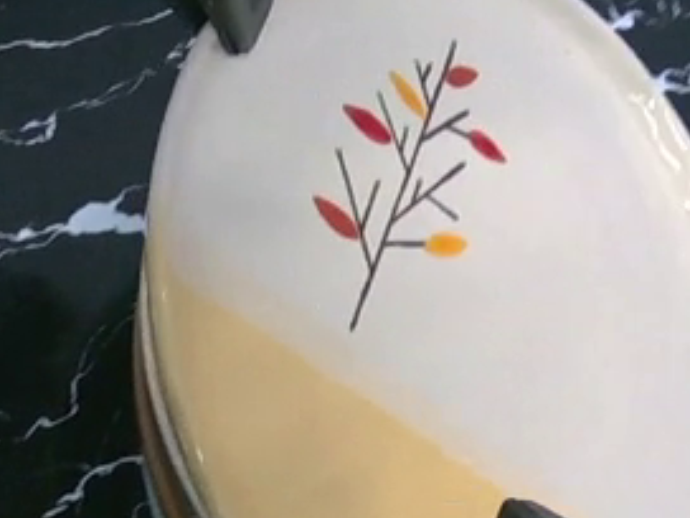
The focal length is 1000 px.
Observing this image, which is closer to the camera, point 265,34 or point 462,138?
point 265,34

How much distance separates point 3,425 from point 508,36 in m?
0.180

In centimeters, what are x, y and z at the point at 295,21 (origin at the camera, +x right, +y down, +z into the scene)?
(-1.2, -5.3, 23.3)

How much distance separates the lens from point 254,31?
21.3cm

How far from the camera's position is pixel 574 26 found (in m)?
0.296

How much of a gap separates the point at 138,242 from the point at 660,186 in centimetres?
16.3

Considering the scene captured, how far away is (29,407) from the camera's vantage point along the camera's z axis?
291mm

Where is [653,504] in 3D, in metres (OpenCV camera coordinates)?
(0.083, 0.067, 0.272)

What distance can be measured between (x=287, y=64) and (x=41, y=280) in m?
0.126

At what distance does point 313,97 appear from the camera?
0.232 metres

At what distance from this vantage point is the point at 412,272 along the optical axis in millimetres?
243

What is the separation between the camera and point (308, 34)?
235mm

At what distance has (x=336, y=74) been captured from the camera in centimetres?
23.9

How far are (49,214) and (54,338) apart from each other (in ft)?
0.142

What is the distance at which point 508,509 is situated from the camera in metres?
0.142

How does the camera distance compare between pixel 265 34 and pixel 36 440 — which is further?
pixel 36 440

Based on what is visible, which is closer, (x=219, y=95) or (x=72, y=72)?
(x=219, y=95)
